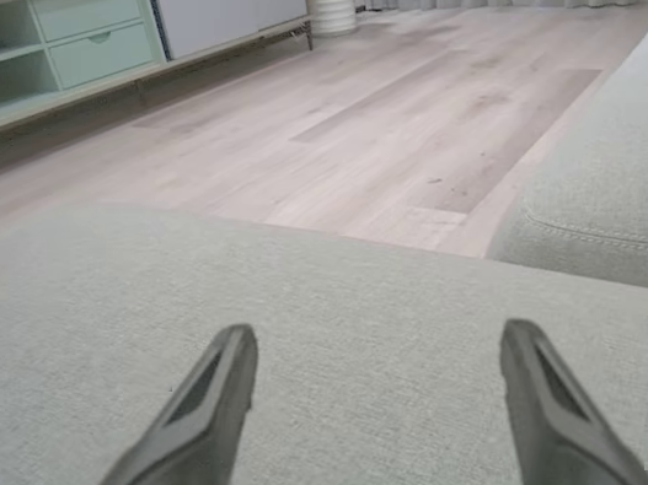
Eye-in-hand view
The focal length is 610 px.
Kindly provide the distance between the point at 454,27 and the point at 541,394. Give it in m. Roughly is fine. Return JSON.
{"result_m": 3.3}

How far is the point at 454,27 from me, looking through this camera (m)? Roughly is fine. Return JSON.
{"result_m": 3.1}

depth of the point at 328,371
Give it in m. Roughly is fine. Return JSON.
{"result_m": 0.3}

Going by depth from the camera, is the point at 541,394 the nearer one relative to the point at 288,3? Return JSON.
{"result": true}

